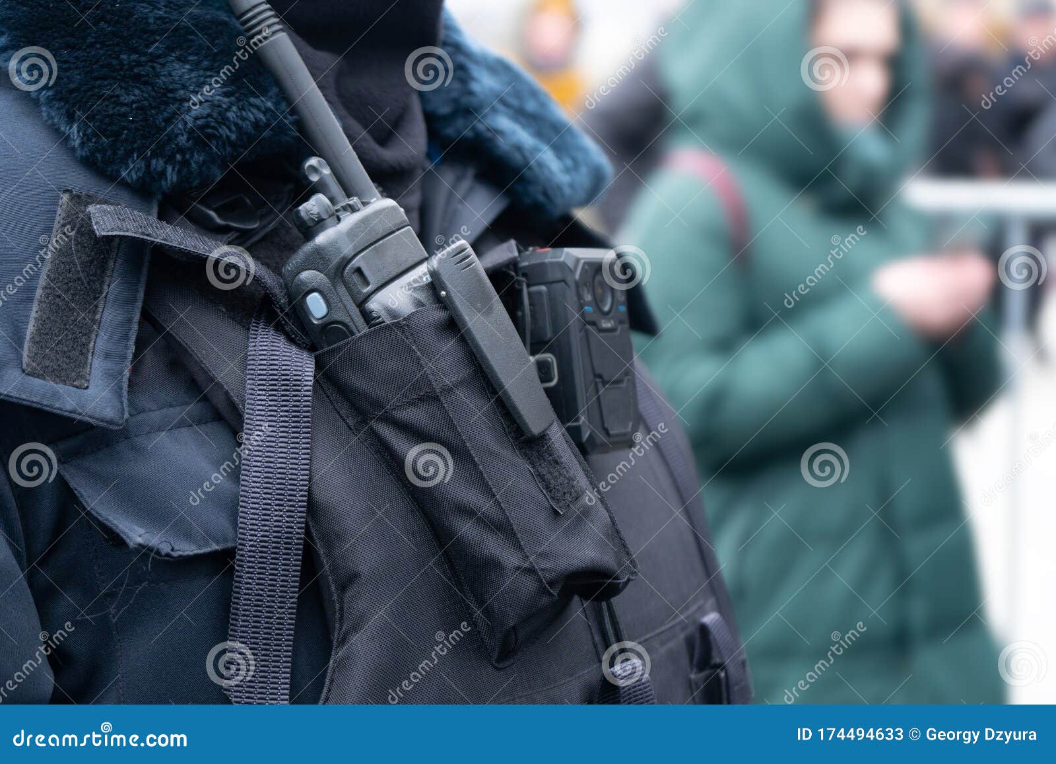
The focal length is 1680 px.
What's the minimum gripper opening that fits around the black pouch at (480,478)? In millimeters, please. Number only.
68

how wide the velcro patch at (68,296) is? In millimeters, please. Number only.
27

The body-worn camera at (581,341) vs the velcro patch at (68,296), which is nearer the lens?
velcro patch

I'm curious how long the black pouch at (480,478) is. In millimeters, please. Number only.
143

Give me the direct distance from the body-worn camera at (581,341) to the jacket pocket at (160,480). In millimeters, please. Number only.
205

how long is the body-worn camera at (581,341)
In millimeters, please. Number only.
94

Can you tell how far the black pouch at (480,478) is from the camera? In millimeters, please. Number only.
697

